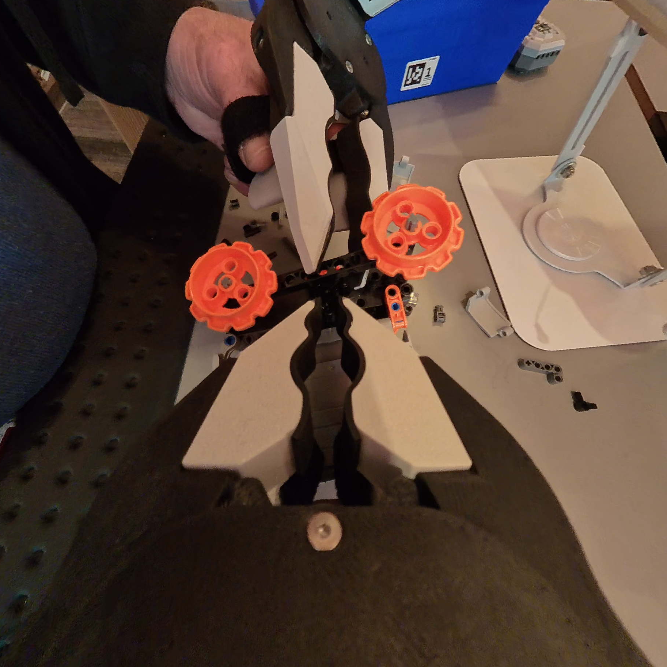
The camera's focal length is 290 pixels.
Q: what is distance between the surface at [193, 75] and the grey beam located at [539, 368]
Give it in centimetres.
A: Approx. 32.1 cm
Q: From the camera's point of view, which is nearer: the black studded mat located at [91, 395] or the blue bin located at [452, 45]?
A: The black studded mat
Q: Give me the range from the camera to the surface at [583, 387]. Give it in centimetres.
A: Approx. 25.0 cm
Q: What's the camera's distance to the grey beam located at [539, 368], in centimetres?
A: Approx. 24.7 cm
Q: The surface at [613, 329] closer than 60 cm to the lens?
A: Yes
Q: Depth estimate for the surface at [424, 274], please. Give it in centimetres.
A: Approx. 11.8 cm
